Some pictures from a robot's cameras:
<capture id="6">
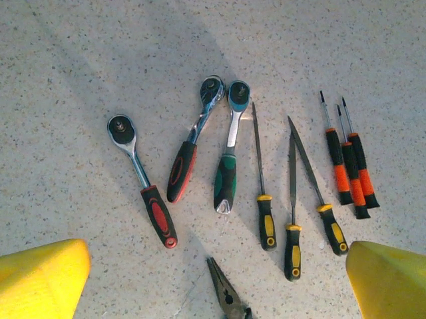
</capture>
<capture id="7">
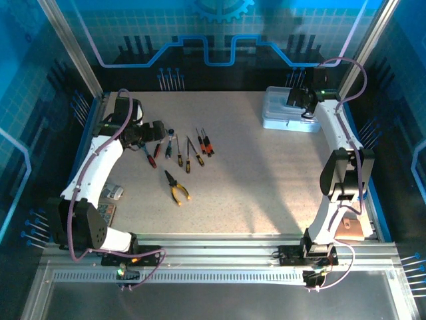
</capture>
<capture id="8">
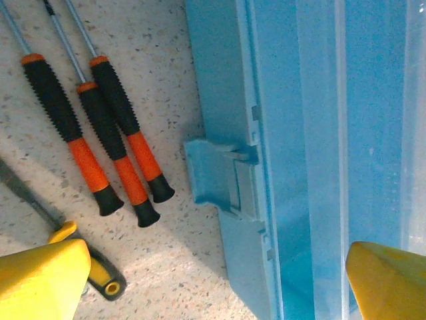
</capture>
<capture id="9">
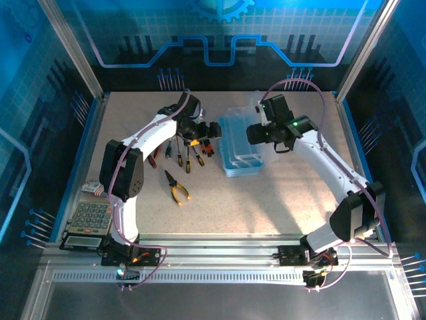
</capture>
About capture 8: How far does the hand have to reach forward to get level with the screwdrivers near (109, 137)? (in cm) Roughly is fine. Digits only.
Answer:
7
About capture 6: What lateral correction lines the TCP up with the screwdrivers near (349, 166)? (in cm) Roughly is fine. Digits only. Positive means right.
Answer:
16
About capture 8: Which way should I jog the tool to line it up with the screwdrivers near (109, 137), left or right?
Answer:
left
